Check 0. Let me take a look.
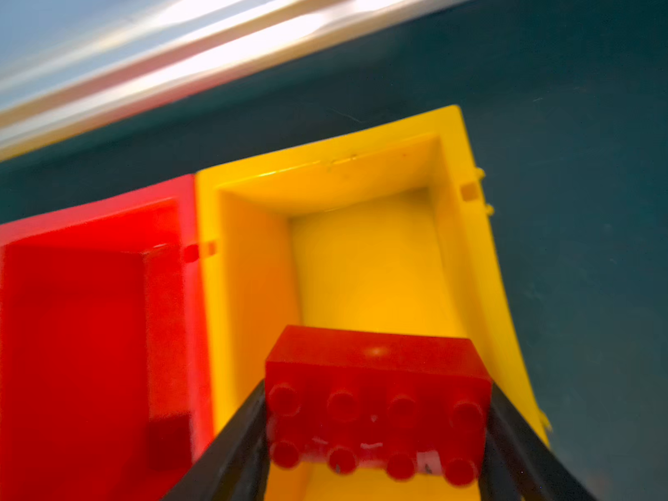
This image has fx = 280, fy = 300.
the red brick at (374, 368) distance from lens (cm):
6.8
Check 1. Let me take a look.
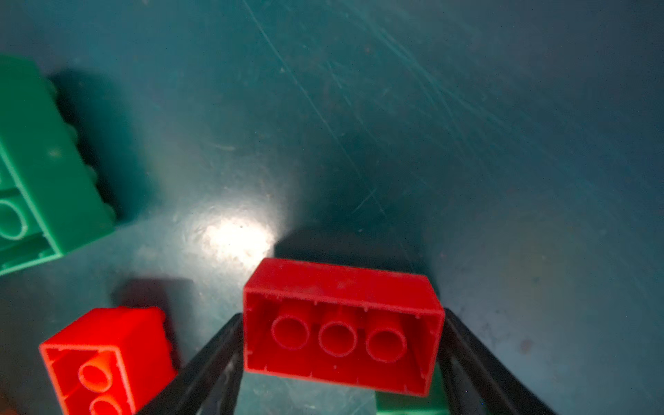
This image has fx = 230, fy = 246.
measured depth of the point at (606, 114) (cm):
7.9
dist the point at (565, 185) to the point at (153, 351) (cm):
17.3
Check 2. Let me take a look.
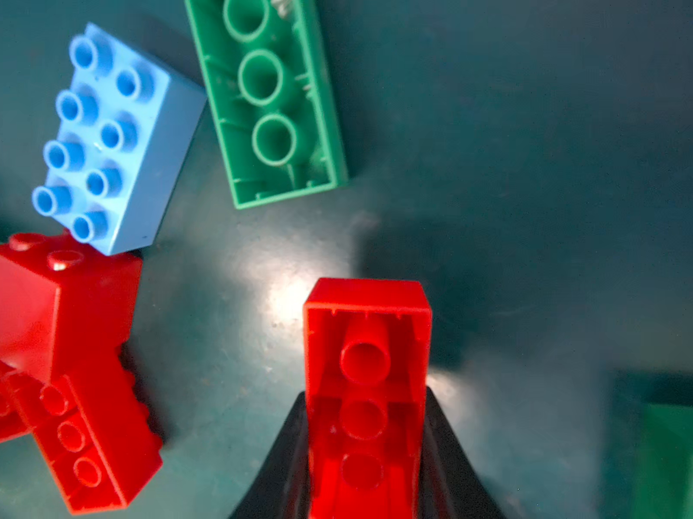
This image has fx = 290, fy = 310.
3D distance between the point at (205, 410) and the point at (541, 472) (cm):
14.0
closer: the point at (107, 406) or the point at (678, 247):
point at (678, 247)
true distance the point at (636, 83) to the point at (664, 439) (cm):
10.4
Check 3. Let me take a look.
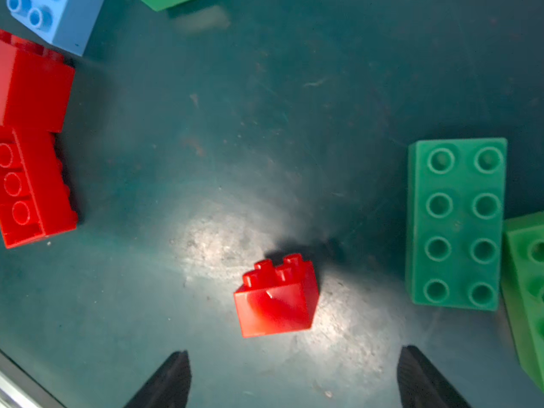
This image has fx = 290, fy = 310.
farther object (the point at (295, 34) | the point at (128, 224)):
point at (128, 224)
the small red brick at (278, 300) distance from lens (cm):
12.2
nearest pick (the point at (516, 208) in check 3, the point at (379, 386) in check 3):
point at (516, 208) in check 3
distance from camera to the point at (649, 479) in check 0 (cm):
14.1
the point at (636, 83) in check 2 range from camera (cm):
8.1
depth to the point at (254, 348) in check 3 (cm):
16.3
